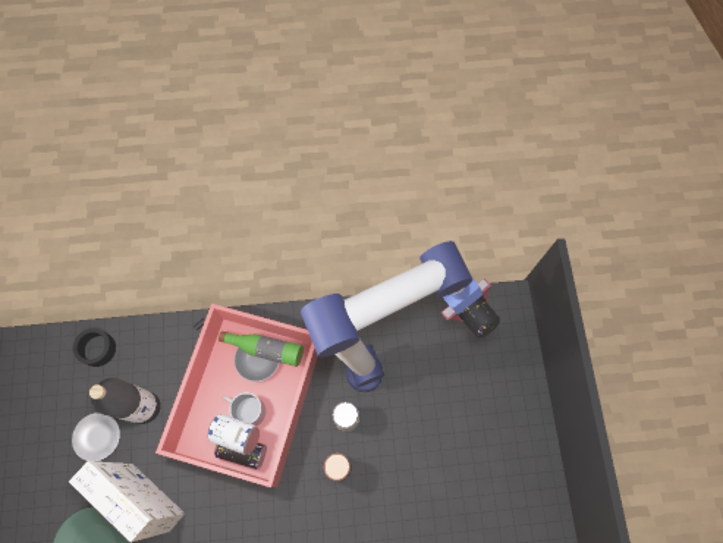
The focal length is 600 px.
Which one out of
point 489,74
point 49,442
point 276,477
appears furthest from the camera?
point 489,74

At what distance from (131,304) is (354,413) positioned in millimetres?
1314

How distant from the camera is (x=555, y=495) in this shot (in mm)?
1557

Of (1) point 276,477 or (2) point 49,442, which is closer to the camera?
(1) point 276,477

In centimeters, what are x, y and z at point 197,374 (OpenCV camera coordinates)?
(-44.1, 27.8, 160.9)

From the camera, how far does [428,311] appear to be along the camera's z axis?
172.3cm

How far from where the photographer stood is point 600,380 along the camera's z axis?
7.622 ft

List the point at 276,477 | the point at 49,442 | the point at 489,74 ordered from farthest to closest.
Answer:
the point at 489,74
the point at 49,442
the point at 276,477

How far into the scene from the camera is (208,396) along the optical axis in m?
1.641

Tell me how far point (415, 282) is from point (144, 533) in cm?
83.6

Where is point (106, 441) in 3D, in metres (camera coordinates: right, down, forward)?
(-0.683, 0.454, 1.602)

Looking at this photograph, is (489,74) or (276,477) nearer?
(276,477)

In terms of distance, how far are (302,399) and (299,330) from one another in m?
0.191

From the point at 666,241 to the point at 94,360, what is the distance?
222.7cm

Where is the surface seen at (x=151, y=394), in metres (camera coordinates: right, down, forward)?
(-0.560, 0.328, 1.602)

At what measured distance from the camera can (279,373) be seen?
166.2cm

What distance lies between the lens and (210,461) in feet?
5.200

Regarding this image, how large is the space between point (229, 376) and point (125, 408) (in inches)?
12.25

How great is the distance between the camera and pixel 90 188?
8.532ft

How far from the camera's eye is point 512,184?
102.56 inches

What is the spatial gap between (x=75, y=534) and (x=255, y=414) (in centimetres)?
53.6

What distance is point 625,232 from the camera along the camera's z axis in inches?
99.58
